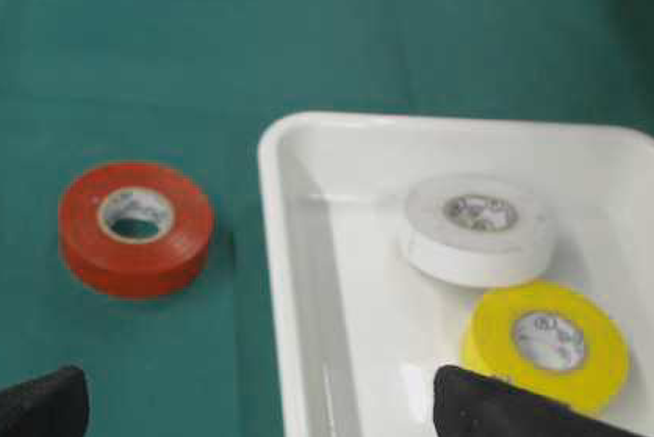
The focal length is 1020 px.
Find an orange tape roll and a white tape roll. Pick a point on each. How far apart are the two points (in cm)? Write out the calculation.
Orange tape roll: at (135, 218), depth ~ 50.0 cm
White tape roll: at (476, 231), depth ~ 48.7 cm
Offset in the image plane ~ 16.5 cm
Depth offset = 50.0 - 48.7 = 1.3 cm
Straight-line distance = sqrt(offset in the image plane**2 + depth offset**2) = sqrt(16.5**2 + 1.3**2) = 16.6 cm
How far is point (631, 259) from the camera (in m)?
0.53
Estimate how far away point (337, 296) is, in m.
0.48
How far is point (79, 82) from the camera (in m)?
0.55
